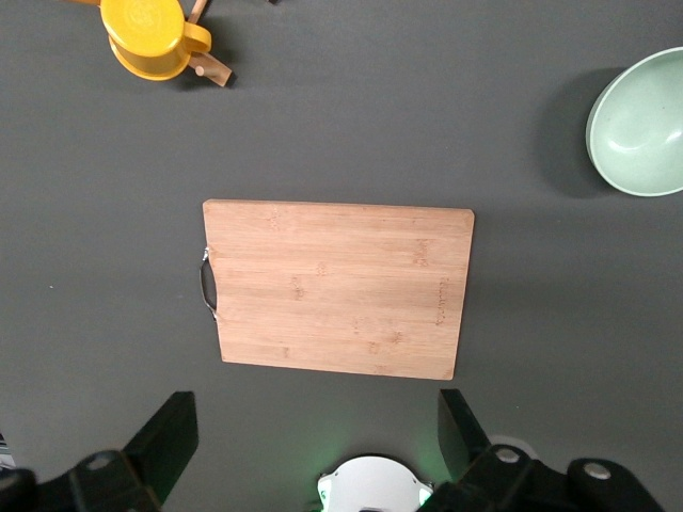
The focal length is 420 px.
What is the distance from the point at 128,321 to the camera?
1.995 feet

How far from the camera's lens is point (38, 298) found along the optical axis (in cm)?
61.1

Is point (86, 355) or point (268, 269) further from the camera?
point (86, 355)

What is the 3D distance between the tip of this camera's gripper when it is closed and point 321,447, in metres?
0.541

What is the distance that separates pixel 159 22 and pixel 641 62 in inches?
17.36

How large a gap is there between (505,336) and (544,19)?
36.8 cm

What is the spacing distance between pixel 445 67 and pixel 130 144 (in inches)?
15.17

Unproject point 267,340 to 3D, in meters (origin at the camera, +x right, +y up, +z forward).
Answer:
(-0.109, -0.113, 0.581)

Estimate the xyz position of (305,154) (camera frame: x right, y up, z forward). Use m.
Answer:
(-0.046, 0.126, 0.491)

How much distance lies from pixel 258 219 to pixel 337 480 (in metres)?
0.429

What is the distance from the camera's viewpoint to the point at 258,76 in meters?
0.465

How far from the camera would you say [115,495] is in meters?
0.087

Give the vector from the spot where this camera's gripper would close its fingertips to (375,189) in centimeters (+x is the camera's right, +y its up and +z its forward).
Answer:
(4.7, 14.8, 33.2)

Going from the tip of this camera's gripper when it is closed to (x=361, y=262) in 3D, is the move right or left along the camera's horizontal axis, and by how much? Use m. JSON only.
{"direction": "right", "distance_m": 0.031}

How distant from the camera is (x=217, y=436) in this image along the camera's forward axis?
66.9 centimetres

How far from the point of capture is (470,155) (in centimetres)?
46.9

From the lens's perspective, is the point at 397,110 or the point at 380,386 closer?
the point at 397,110

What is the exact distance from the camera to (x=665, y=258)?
484 mm

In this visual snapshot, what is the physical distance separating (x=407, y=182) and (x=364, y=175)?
5.1 centimetres

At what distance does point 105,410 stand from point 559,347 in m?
0.706

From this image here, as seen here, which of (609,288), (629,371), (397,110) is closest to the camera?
(397,110)

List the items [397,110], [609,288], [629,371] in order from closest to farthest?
[397,110] < [609,288] < [629,371]

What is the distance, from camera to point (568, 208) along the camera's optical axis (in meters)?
0.477

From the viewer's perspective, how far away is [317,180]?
0.500m

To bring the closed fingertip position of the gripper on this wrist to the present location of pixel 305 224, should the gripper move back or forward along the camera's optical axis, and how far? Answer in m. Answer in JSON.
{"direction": "forward", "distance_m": 0.345}

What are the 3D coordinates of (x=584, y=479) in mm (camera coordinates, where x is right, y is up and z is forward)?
(55, -50, 94)
